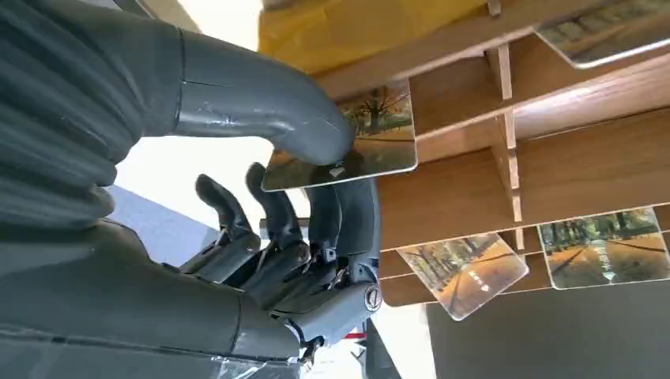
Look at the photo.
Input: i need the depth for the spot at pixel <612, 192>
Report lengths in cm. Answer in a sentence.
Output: Relative to the camera, the spot at pixel <612, 192> sits at a depth of 17.2 cm.
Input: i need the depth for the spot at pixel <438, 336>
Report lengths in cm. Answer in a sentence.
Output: Relative to the camera, the spot at pixel <438, 336> sits at a depth of 29.9 cm.
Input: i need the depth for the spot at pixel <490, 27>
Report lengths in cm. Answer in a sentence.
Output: Relative to the camera, the spot at pixel <490, 27> sits at a depth of 12.4 cm.
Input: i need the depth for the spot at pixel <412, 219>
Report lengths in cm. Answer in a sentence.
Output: Relative to the camera, the spot at pixel <412, 219> sits at a depth of 21.0 cm.
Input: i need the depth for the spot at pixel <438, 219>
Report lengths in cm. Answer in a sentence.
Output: Relative to the camera, the spot at pixel <438, 219> sits at a depth of 20.4 cm.
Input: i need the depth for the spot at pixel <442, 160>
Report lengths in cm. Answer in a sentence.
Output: Relative to the camera, the spot at pixel <442, 160> sits at a depth of 21.8 cm.
